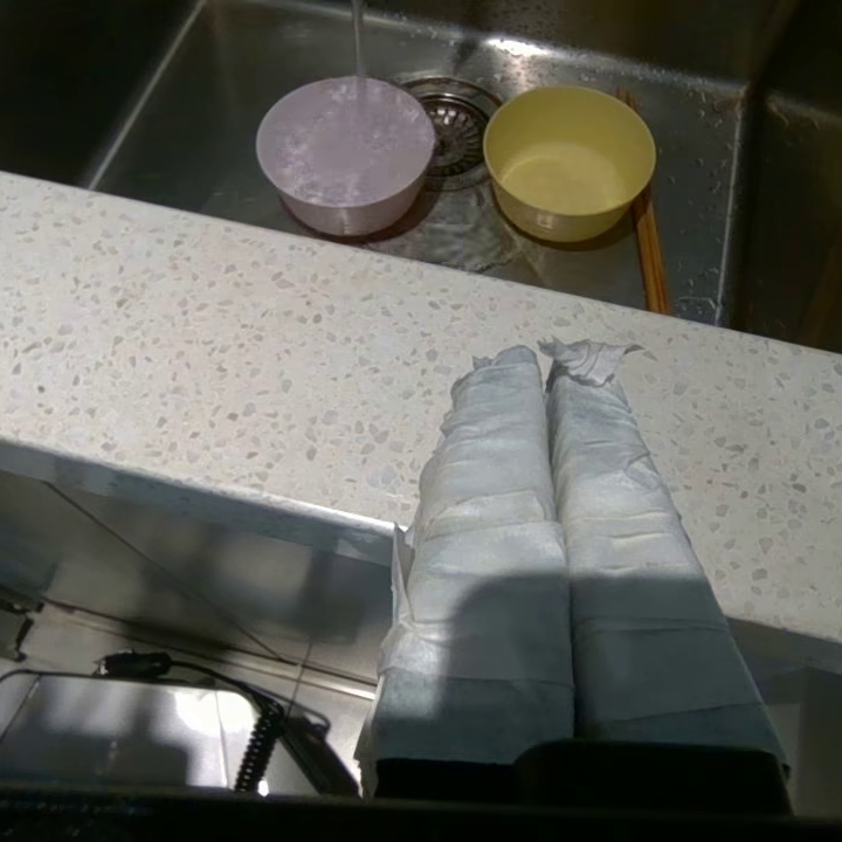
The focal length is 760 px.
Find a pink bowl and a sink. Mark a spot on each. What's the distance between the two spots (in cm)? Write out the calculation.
Pink bowl: pixel (346, 153), depth: about 52.7 cm
Sink: pixel (206, 95), depth: about 60.1 cm
Offset across the image: about 14.5 cm
Depth offset = 60.1 - 52.7 = 7.4 cm
Total distance = sqrt(offset across the image^2 + depth offset^2) = sqrt(14.5^2 + 7.4^2) = 16.3 cm
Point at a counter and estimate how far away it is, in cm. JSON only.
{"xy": [66, 303], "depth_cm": 24.2}
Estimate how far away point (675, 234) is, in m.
0.54
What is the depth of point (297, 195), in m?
0.51
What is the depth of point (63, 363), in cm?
23.3
